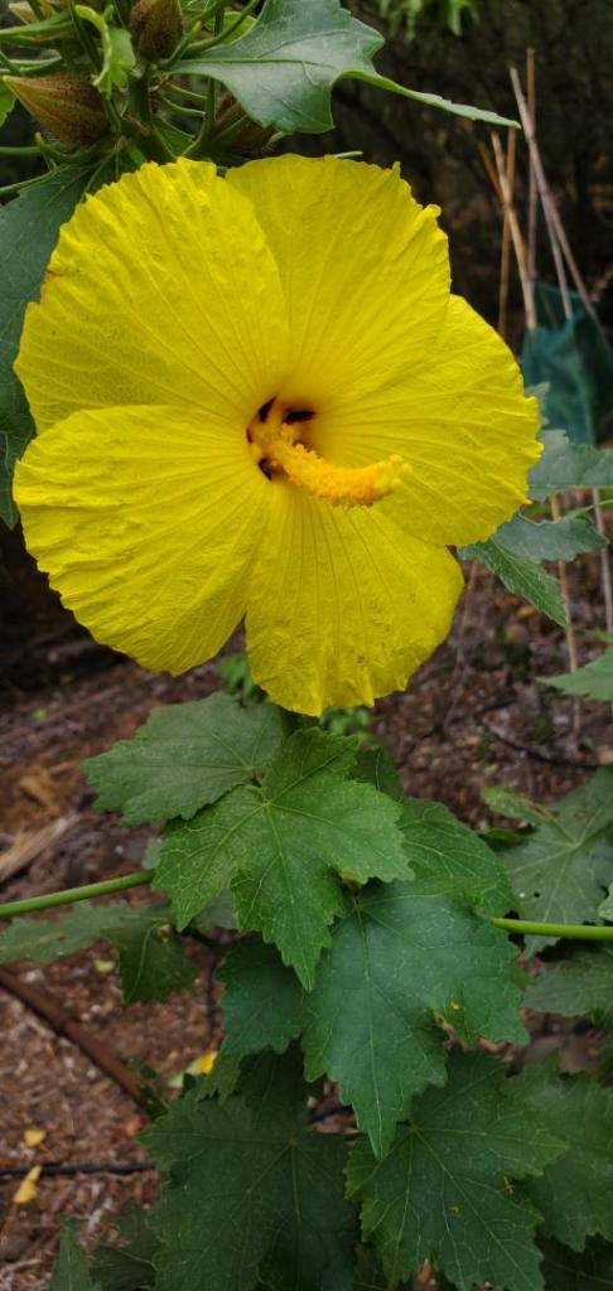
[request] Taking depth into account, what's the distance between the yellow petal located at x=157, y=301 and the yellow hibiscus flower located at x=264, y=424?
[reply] 5.5 cm.
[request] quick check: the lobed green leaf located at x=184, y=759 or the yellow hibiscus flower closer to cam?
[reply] The yellow hibiscus flower.
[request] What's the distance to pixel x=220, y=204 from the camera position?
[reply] 47.6 cm.
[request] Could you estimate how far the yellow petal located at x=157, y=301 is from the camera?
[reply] 48.0 cm.
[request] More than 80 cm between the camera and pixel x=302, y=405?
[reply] No.
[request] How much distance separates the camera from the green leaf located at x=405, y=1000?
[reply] 53.9 cm.
